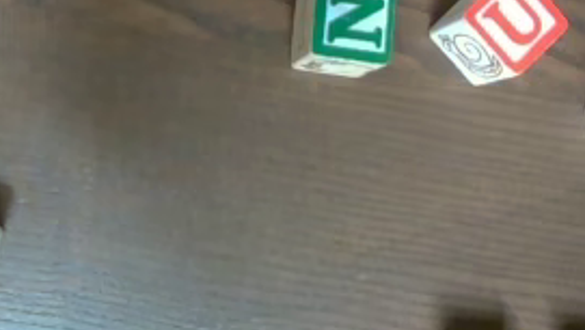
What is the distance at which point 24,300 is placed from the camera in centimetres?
24.7

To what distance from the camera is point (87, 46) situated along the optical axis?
254 millimetres

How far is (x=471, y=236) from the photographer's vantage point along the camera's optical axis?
288 millimetres

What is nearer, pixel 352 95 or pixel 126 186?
pixel 126 186

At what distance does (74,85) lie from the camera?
25.2 cm

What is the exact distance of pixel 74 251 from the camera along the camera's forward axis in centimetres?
25.1

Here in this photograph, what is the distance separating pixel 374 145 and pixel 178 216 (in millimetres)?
81

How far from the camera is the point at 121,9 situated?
25.7 cm

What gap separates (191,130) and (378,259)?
88mm

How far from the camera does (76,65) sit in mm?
252

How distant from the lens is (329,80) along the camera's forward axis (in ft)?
0.904

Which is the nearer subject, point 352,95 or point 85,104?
point 85,104

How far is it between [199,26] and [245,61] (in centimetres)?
2.2

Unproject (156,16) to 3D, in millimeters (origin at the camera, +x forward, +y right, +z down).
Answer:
(260, -52, -57)

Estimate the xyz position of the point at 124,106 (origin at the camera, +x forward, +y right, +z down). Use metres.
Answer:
(0.256, -0.063, -0.022)

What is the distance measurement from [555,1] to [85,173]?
0.202m

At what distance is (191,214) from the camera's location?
262 mm

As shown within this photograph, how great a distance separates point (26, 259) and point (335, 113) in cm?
12.9

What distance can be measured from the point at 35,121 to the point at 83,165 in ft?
0.078

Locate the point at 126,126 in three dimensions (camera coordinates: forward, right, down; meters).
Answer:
(0.256, -0.063, -0.015)
